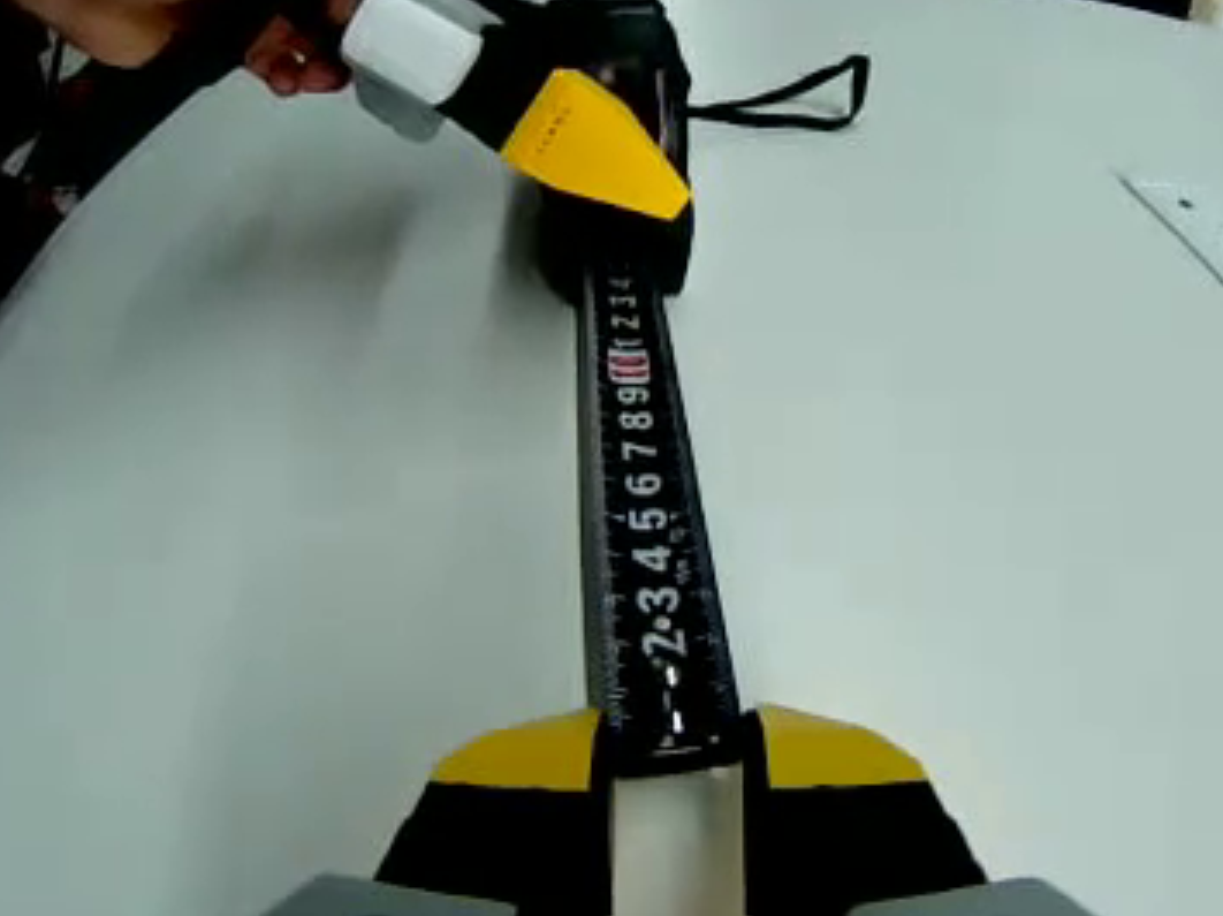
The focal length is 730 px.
teleop here, will the short dark numbered blade fit between the pads at 0.05 m open? Reply YES or NO.
Answer: YES
distance from camera to the short dark numbered blade?
Answer: 0.119 m
